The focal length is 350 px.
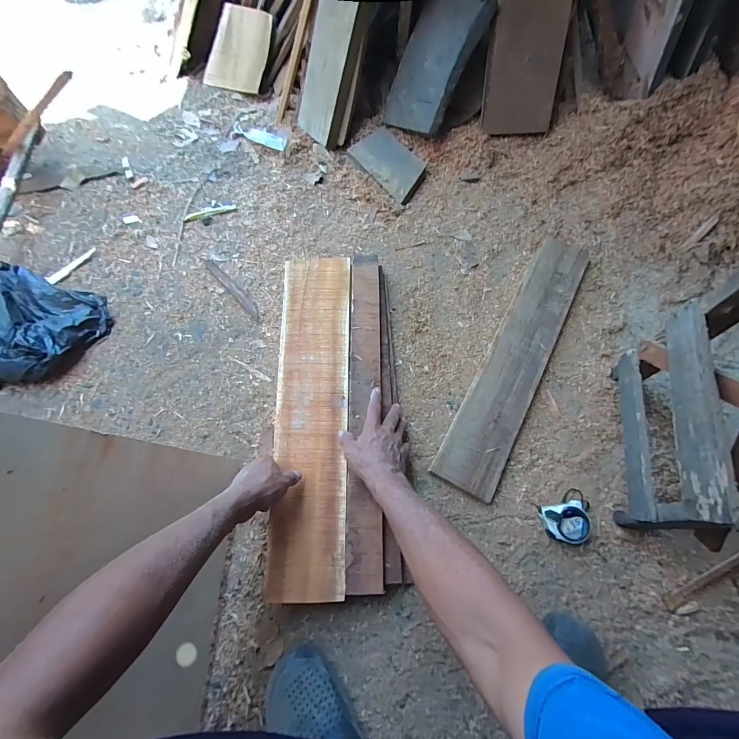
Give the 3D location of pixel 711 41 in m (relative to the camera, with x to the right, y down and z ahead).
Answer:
(0.807, -0.772, 0.784)

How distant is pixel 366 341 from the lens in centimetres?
68.1

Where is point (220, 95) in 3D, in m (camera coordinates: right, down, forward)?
(-0.468, -0.870, 1.138)

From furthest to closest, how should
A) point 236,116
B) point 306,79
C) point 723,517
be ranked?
point 236,116, point 306,79, point 723,517

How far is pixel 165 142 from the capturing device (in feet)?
3.411

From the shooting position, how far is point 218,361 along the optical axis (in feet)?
2.489

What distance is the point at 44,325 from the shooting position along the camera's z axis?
2.406 ft

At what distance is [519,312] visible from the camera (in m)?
0.749

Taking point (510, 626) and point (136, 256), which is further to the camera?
point (136, 256)

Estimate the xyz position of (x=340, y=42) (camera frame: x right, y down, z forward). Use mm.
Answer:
(-66, -778, 836)

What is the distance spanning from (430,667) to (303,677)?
187 mm

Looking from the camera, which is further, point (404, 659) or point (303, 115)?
point (303, 115)

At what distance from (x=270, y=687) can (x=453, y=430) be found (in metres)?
0.469

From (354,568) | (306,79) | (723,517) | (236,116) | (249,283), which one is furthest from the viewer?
(236,116)

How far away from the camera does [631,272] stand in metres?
0.831

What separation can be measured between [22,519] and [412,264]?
2.490 feet

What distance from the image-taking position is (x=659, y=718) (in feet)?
0.982

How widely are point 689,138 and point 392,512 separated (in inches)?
45.15

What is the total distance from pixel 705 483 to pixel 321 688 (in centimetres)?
57.0

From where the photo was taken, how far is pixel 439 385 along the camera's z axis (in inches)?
28.18

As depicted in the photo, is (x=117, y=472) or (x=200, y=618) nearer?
(x=117, y=472)

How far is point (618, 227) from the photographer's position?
34.28 inches

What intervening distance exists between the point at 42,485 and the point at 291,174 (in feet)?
2.913
